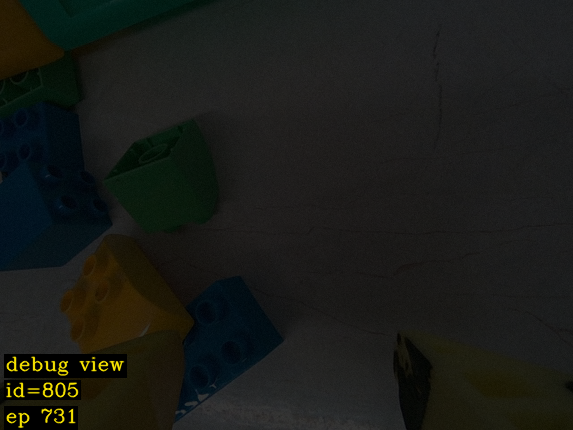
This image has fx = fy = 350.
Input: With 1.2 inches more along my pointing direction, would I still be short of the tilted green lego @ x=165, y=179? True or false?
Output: true
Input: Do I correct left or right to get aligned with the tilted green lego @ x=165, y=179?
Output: left
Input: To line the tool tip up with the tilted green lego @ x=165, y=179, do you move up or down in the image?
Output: up
